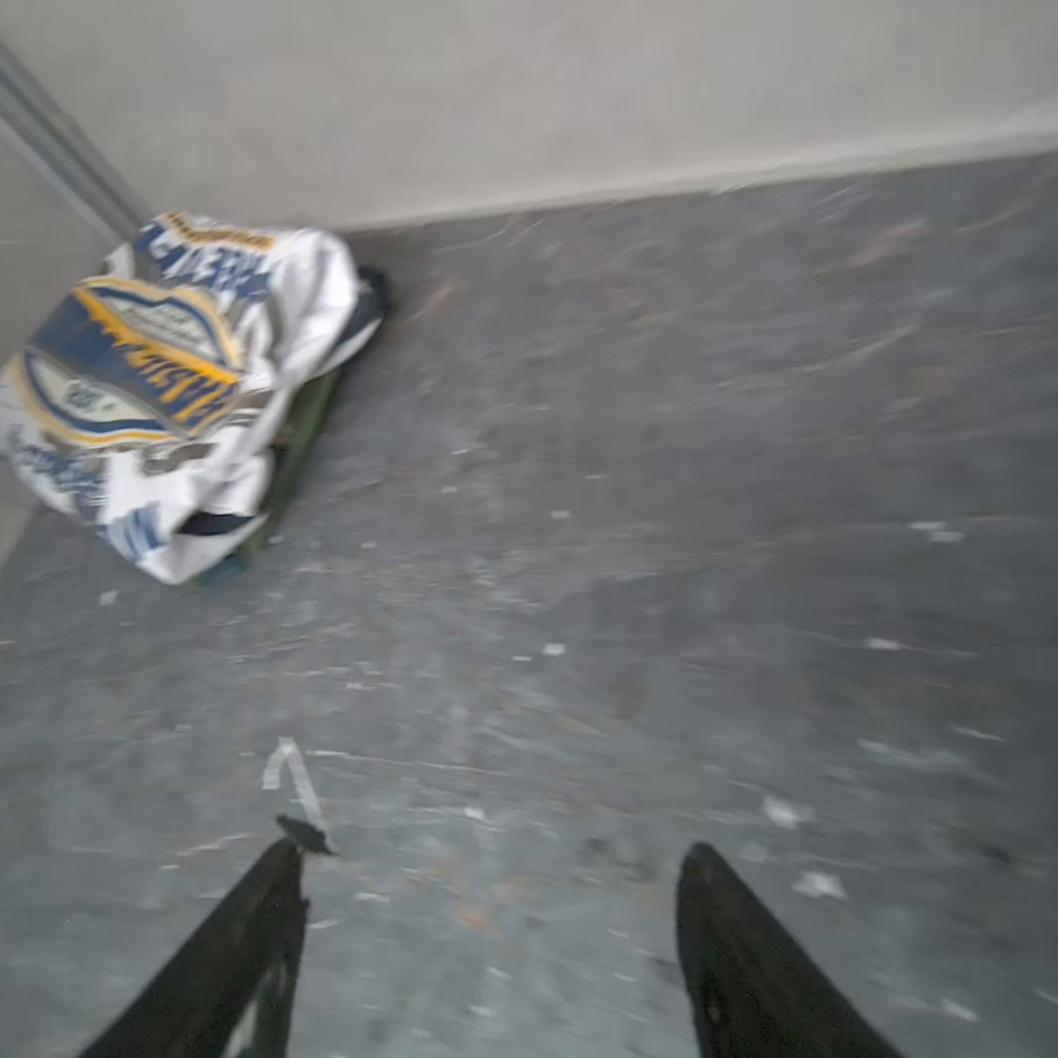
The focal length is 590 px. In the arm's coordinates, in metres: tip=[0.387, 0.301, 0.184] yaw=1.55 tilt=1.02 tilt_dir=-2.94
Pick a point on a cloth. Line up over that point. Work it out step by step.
Cloth: at (138, 402)
Spot straight below the gripper: (641, 877)
Error right in the image ≈ -0.254 m
Error up in the image ≈ 0.233 m
Image right, in the arm's axes = (cos(yaw), sin(yaw)) = (cos(1.55), sin(1.55)) = (0.021, 1.000)
Image up, in the arm's axes = (-sin(yaw), cos(yaw)) = (-1.000, 0.021)
Move = error right × image right + error up × image up = -0.254 × (0.021, 1.000) + 0.233 × (-1.000, 0.021) = (-0.238, -0.249) m
Target = tip + move = (0.387, 0.301) + (-0.238, -0.249) = (0.149, 0.052) m
Distance to move = √((-0.238)² + (-0.249)²) = 0.344 m
Lined up already (within 0.02 m)? 0.344 ≥ 0.02, so no
